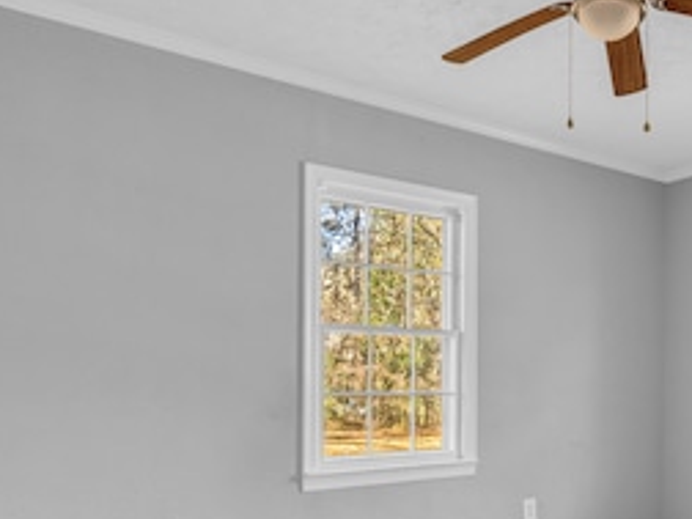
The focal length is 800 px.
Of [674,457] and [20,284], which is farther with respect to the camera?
[674,457]

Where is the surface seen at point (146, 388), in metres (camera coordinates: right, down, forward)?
(-0.79, 0.55, 3.53)

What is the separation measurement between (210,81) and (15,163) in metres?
0.87

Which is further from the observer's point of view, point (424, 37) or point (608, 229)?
point (608, 229)

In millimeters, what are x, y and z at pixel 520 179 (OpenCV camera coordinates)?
(1031, -458, 4674)

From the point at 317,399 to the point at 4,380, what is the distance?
125 centimetres

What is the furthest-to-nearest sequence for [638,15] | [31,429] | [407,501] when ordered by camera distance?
1. [407,501]
2. [31,429]
3. [638,15]

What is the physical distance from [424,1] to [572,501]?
9.74 ft

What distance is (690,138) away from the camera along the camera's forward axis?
14.8 ft

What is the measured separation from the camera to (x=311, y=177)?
4.01m

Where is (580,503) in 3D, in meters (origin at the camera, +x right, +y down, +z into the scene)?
(1.43, 1.50, 4.60)

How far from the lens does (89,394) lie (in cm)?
343

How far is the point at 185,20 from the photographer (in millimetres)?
3611

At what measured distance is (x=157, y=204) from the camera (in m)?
3.67

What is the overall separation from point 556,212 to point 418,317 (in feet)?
3.76

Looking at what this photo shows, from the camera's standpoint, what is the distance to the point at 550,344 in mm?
4629

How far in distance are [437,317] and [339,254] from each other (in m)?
0.66

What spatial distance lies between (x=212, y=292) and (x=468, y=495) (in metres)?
1.72

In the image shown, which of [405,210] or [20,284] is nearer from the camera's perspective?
[20,284]

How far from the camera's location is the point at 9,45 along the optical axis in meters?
3.51

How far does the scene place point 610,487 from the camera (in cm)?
472

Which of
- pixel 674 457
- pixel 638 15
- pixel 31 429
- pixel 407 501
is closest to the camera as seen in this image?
pixel 638 15

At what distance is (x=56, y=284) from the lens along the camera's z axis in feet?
11.3
